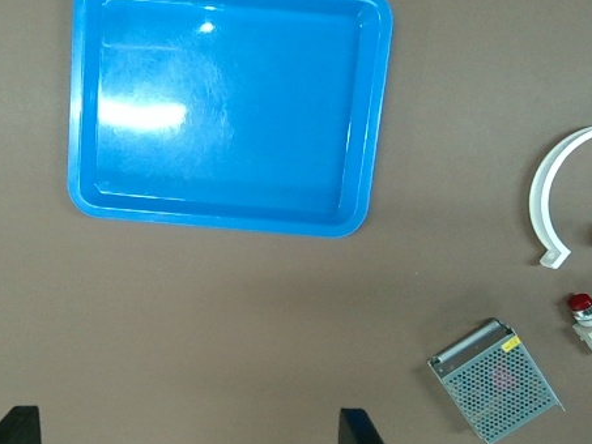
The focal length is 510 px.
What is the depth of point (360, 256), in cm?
60.1
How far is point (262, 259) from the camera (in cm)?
60.1
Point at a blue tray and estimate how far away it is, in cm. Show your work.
Position in the image: (226, 92)
Endpoints: (72, 88), (379, 113)
Apparent size = sqrt((379 - 72)^2 + (113 - 88)^2) = 308 px
Real size ≈ 33.1 cm
Distance = focal length * real size / apparent size = 510 * 33.1 / 308 = 54.8 cm
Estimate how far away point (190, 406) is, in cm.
63.6
